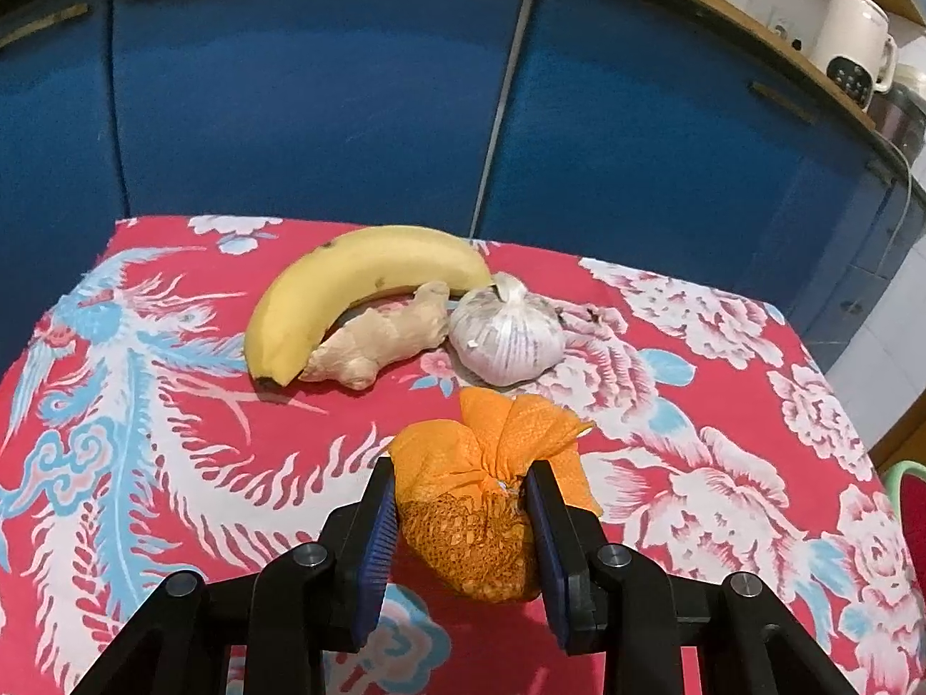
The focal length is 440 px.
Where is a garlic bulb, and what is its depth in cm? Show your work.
Pixel: (506, 334)
Opposite edges: (475, 290), (537, 376)
Size in the image = √((537 - 475)² + (376 - 290)²) = 106 px
Actual size ≈ 4.9 cm
Depth = focal length × actual size / size in the image = 440 × 4.9 / 106 = 20.3 cm
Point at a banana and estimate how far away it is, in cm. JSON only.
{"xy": [368, 262], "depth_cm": 21.3}
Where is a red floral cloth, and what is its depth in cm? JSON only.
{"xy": [129, 456], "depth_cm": 13.9}
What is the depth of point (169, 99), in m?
0.274
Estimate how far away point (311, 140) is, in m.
0.348
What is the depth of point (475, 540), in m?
0.097
